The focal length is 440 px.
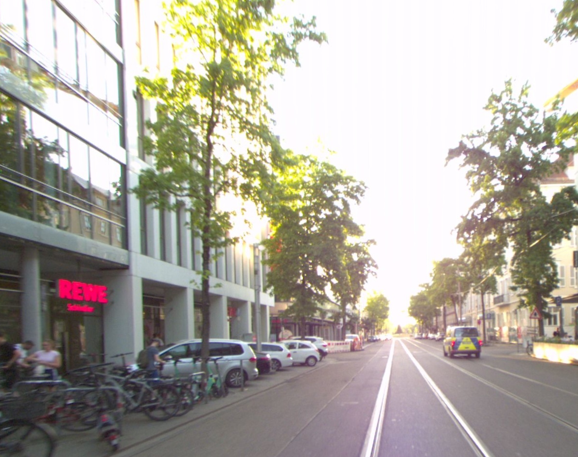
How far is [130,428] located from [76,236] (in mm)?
9541

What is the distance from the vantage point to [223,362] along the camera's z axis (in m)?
14.8

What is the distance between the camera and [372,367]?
69.0 ft

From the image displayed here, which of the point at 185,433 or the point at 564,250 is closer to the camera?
the point at 185,433

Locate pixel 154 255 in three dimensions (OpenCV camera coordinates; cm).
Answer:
(-487, 120, 1853)

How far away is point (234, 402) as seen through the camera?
12.2 meters

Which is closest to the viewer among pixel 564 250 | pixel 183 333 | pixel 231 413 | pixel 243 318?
pixel 231 413

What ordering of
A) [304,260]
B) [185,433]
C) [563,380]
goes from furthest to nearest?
[304,260] > [563,380] > [185,433]

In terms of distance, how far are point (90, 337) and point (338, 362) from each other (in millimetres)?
13499

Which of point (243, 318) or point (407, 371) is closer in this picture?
point (407, 371)

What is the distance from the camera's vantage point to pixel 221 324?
24.2 m

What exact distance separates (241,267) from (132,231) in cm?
1060

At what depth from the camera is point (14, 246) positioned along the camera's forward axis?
12829 mm

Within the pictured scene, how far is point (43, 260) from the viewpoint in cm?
1487

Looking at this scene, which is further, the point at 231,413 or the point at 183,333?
the point at 183,333

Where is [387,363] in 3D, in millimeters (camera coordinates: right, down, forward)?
(5233, 7201, 22728)

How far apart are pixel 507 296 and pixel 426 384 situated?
139 feet

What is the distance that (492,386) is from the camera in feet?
38.5

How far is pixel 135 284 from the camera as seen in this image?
17067mm

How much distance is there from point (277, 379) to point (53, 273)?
28.0 ft

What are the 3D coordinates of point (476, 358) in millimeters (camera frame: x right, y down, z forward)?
(11415, 7709, 24758)

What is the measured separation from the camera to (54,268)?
1585 cm

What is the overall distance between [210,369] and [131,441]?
6.53 m
